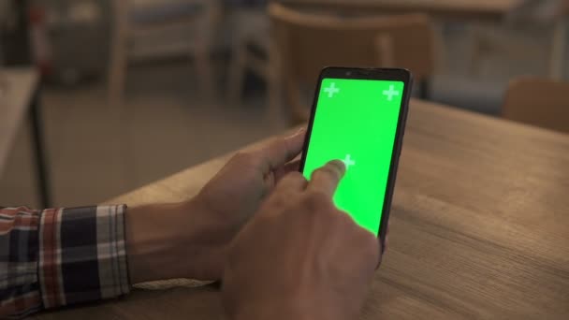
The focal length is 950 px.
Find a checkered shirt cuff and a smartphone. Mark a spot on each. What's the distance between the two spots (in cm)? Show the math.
Checkered shirt cuff: at (82, 254), depth: about 76.3 cm
Smartphone: at (360, 137), depth: about 78.6 cm
Offset in the image plane: about 24.4 cm
Depth offset = 78.6 - 76.3 = 2.3 cm
Total distance = sqrt(offset in the image plane^2 + depth offset^2) = sqrt(24.4^2 + 2.3^2) = 24.5 cm
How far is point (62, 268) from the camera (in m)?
0.76
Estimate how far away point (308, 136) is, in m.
0.80
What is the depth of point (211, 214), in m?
0.77
